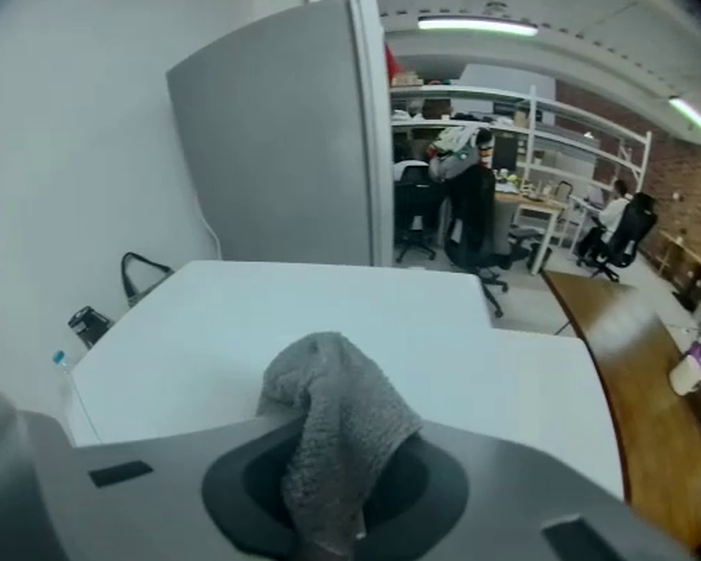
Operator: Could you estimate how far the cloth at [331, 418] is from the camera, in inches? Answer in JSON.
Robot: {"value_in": 3.3}
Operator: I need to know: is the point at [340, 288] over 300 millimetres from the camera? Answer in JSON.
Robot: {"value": false}
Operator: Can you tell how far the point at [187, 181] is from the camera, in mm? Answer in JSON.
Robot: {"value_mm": 575}
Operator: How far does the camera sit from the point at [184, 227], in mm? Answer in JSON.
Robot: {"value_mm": 587}
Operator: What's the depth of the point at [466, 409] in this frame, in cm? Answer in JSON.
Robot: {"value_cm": 11.0}
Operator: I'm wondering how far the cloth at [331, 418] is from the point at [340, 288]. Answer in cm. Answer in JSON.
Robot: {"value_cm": 14.8}
